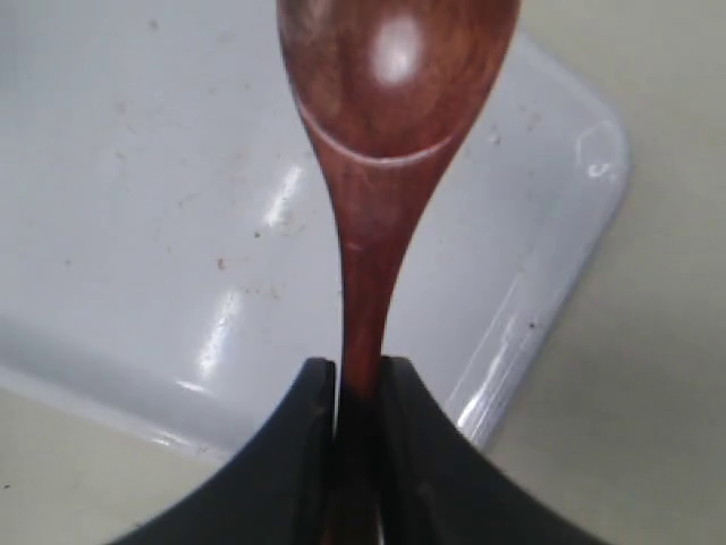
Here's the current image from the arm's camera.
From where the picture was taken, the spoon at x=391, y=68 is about 8.8 cm away.
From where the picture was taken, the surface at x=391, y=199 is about 9.3 cm away.
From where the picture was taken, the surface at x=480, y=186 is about 22.3 cm away.
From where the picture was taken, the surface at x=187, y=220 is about 19.0 cm away.
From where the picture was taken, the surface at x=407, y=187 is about 9.3 cm away.
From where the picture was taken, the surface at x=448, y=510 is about 6.6 cm away.
